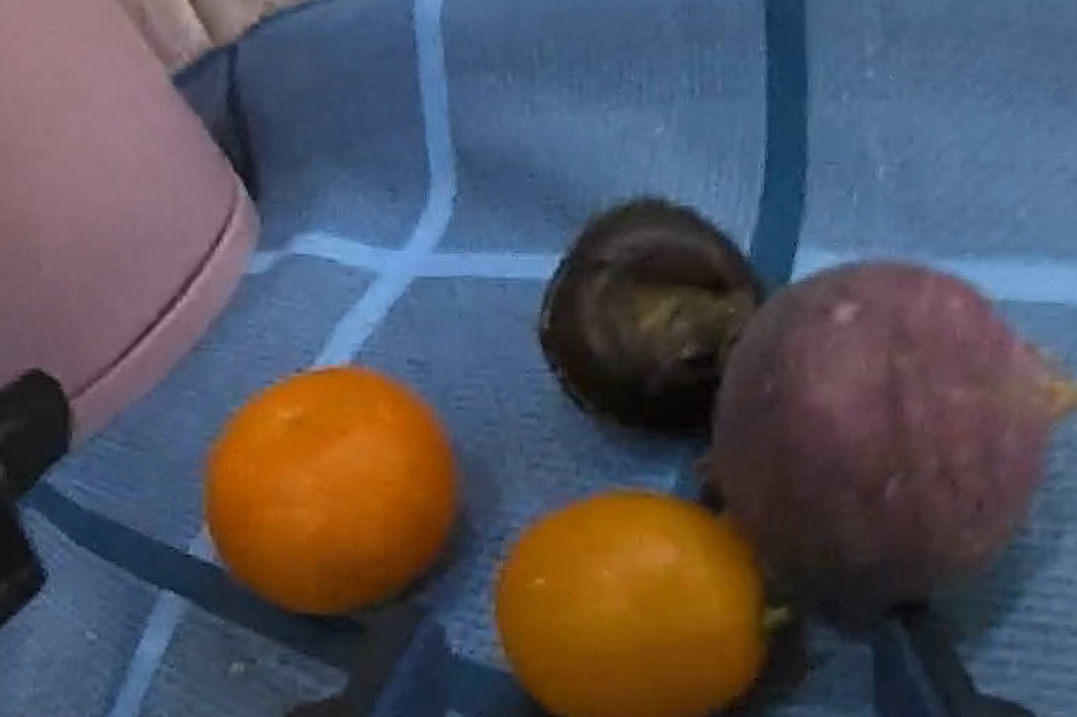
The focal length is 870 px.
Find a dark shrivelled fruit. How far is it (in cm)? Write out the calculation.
Position in the image: (646, 328)
Edge pixels: (602, 418), (690, 209)
Apparent size = √((690 - 602)² + (418 - 209)²) = 227 px
Actual size ≈ 4.2 cm
Depth = focal length × actual size / apparent size = 870 × 4.2 / 227 = 16.1 cm
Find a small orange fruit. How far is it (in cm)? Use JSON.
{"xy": [627, 608], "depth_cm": 11.1}
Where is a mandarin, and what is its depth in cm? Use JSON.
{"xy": [329, 486], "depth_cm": 13.6}
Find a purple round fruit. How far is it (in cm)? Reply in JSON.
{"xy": [879, 435], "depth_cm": 10.1}
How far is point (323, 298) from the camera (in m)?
0.226
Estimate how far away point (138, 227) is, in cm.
21.7
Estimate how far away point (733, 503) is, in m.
0.119
